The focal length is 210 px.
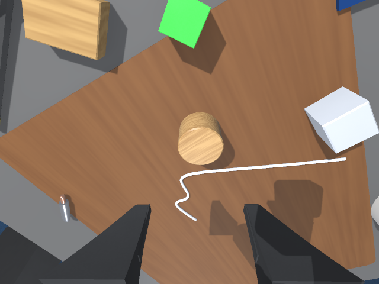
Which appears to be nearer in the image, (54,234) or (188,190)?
(188,190)

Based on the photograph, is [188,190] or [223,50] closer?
[223,50]

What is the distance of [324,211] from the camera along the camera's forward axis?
0.258 meters

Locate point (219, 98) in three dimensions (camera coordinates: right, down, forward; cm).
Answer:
(2.6, -3.7, 18.0)

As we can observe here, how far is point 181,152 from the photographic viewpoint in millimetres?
176

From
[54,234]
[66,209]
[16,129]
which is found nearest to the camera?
[16,129]

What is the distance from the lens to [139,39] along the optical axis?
0.521 feet

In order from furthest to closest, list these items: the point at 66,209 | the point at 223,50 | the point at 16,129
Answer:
1. the point at 66,209
2. the point at 16,129
3. the point at 223,50

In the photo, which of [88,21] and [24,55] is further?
[24,55]

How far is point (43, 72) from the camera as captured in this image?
173mm

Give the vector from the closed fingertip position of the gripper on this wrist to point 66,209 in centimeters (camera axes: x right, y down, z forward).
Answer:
(-14.9, 4.4, 13.2)

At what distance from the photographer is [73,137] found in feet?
0.669

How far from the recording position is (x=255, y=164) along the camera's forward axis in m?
0.219

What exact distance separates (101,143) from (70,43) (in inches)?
3.68

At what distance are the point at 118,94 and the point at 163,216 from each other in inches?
6.39

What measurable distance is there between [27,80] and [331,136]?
24.8 cm

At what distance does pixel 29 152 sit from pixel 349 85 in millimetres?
300

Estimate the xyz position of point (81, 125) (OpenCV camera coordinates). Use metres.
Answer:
(-0.100, -0.015, 0.197)

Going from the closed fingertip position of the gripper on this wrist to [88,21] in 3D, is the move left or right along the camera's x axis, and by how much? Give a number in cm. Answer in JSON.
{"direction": "left", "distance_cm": 6.9}

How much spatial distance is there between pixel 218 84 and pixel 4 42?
162mm

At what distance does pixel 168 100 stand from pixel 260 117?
83 millimetres

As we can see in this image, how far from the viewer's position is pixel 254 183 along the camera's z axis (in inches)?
9.21

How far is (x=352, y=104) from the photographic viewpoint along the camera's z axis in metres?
0.153

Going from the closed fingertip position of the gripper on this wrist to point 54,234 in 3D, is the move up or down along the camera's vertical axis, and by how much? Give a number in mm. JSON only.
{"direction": "down", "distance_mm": 93}

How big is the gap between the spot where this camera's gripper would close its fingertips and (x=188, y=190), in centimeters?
12.5

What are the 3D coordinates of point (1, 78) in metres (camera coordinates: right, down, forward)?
(-0.151, -0.051, 0.171)

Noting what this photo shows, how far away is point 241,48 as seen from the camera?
158 mm
